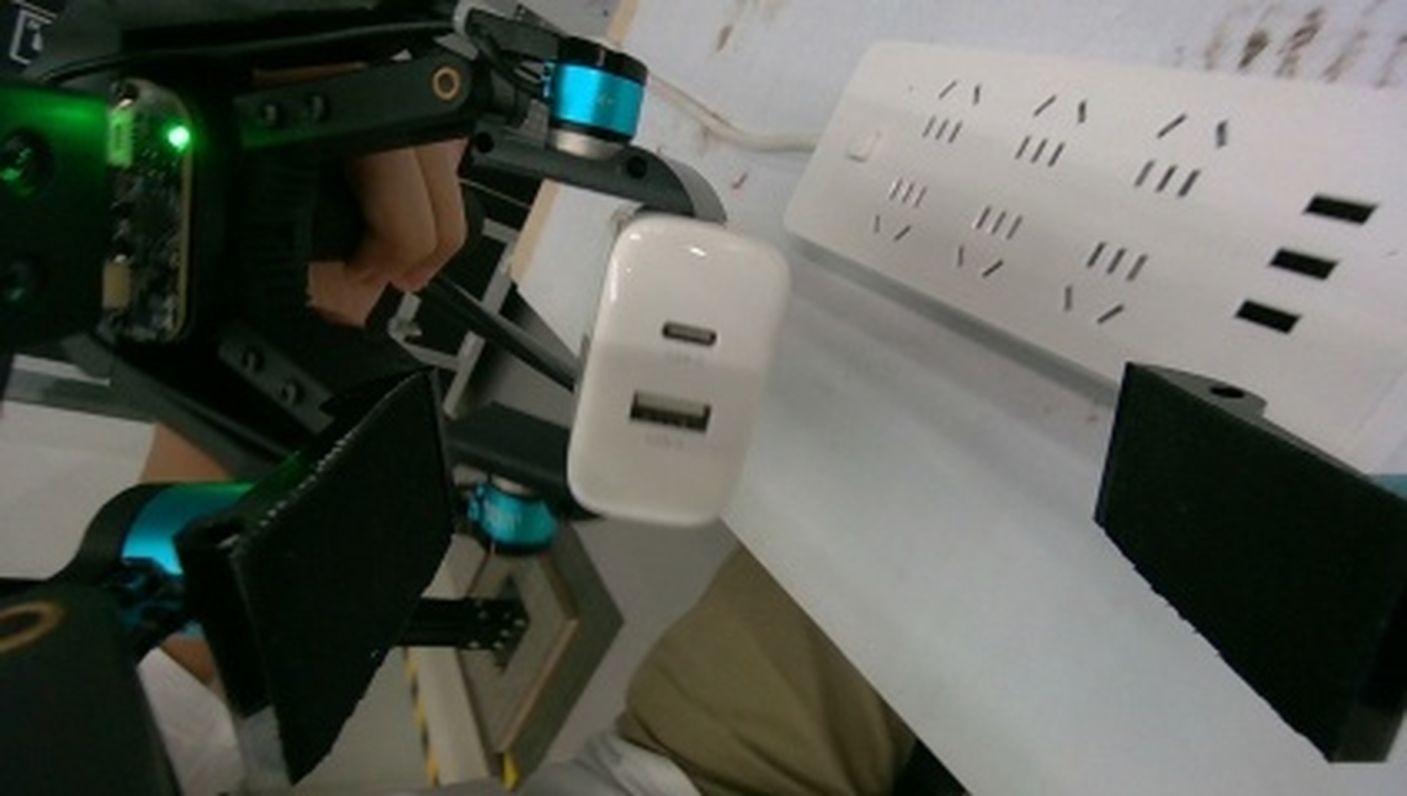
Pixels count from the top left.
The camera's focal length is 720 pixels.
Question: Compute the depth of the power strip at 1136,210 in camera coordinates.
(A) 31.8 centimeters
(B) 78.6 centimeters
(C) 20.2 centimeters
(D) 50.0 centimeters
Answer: (C)

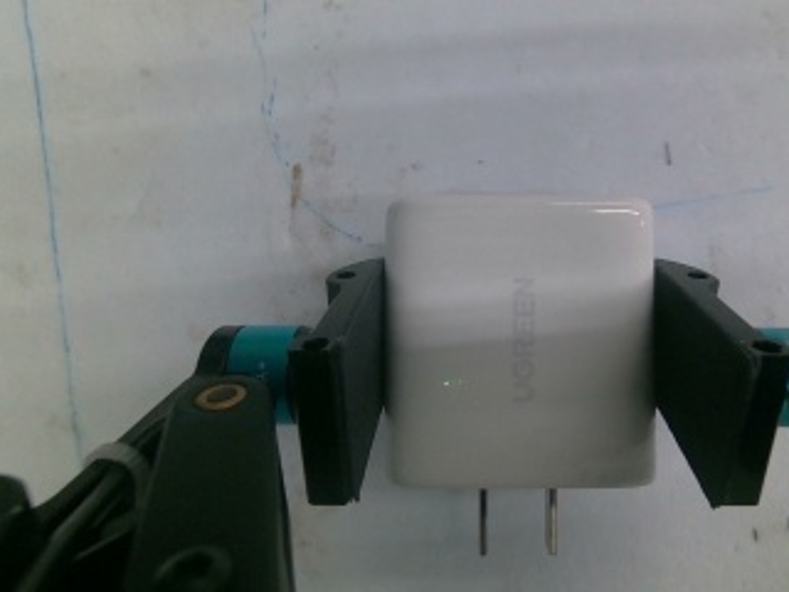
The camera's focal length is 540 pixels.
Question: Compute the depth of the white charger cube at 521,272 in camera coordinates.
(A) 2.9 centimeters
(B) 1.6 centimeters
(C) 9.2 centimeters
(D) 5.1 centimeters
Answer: (C)

